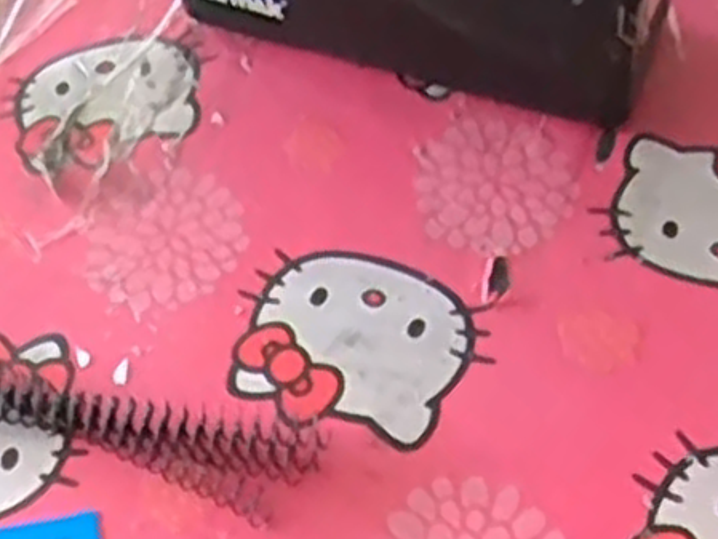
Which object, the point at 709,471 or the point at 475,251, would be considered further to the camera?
the point at 475,251

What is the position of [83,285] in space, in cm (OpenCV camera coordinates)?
(-10.5, 0.6, 42.2)

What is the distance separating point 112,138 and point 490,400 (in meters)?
0.197

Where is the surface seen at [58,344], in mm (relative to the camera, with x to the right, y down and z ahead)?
(-111, 28, 406)

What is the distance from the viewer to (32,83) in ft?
1.597

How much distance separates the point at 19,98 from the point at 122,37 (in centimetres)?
5.4

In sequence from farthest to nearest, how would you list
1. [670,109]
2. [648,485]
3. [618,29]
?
[670,109] → [618,29] → [648,485]

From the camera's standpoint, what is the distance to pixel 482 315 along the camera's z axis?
40.7 centimetres

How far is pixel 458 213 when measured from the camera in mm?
436

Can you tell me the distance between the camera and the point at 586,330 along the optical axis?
0.405 metres

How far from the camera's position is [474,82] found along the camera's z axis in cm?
46.2

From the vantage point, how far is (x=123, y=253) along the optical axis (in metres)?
0.429

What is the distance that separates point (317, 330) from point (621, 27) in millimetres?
158

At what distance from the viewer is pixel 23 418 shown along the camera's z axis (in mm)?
379

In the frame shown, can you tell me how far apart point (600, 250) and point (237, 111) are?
0.161 meters

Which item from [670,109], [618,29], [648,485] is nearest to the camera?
[648,485]

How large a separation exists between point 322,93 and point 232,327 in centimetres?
12.1

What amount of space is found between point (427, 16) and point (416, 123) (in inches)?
1.78

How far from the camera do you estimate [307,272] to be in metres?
0.422

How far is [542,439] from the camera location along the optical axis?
0.378m

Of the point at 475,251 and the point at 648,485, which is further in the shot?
the point at 475,251

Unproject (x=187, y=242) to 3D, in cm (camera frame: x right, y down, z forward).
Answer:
(-6.7, -1.1, 43.2)

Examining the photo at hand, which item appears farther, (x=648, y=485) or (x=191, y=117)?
(x=191, y=117)
